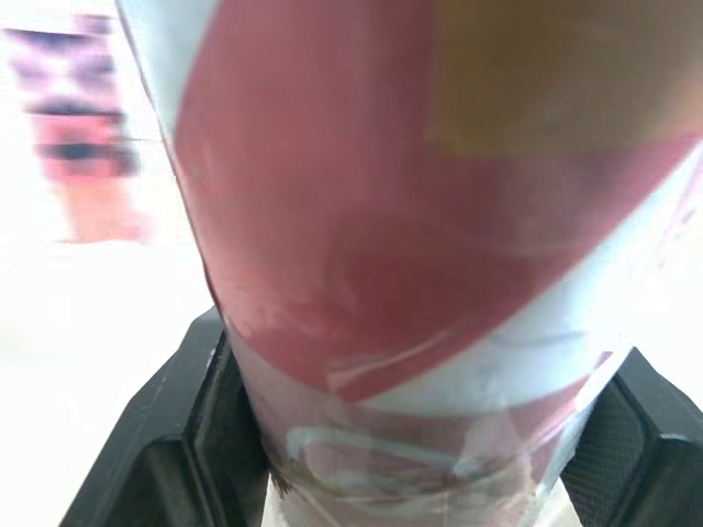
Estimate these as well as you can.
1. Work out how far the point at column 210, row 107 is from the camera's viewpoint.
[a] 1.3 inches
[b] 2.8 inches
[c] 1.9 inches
c
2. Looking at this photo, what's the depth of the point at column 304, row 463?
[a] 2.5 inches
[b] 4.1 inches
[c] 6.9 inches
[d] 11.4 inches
a
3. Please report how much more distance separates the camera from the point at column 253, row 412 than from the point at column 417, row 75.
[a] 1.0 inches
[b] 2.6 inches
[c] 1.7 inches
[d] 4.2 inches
a
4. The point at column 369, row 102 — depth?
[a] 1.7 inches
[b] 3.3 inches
a
